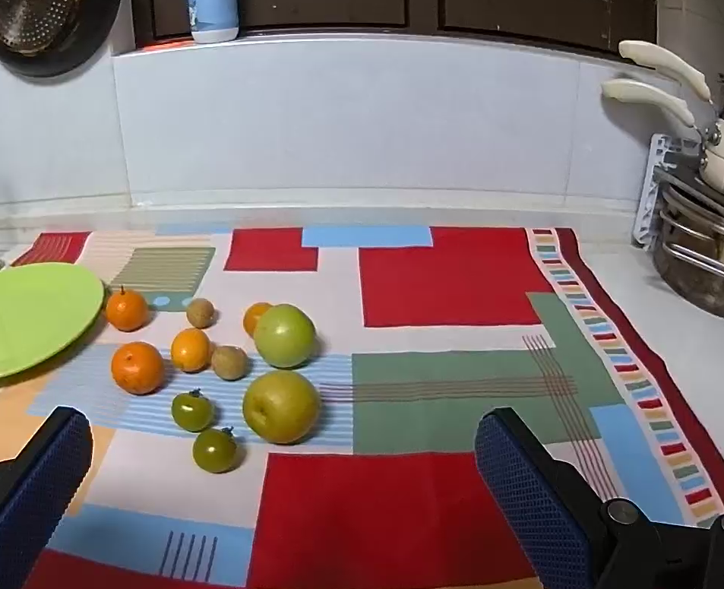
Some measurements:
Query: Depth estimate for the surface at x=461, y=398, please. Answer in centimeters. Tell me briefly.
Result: Estimated at 34.9 centimetres.
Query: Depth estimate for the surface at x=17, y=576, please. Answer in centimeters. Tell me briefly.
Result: About 5.7 centimetres from the camera.
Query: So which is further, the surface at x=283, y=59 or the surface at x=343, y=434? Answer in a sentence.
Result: I think the surface at x=283, y=59.
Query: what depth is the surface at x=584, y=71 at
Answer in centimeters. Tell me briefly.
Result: Close to 50.9 centimetres.
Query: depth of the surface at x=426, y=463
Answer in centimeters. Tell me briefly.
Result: 29.5 centimetres or so.
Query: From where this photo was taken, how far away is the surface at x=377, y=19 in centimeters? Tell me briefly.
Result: Estimated at 52.8 centimetres.
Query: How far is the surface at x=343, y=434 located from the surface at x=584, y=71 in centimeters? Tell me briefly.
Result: 52.4 centimetres
